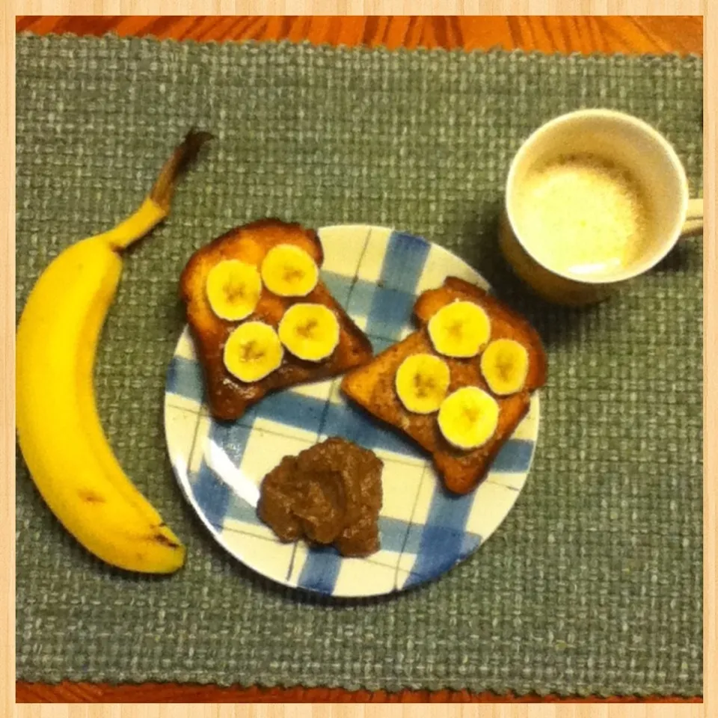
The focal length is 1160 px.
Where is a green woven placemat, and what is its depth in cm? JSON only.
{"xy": [440, 187], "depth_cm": 60.9}
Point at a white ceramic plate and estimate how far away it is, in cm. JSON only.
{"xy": [323, 413], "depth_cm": 58.9}
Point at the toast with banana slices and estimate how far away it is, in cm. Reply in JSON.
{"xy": [455, 380], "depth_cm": 57.8}
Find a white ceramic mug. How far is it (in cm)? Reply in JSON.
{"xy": [624, 154], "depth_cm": 56.3}
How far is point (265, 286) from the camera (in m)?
0.58
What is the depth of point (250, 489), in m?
0.58
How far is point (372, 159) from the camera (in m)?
0.61
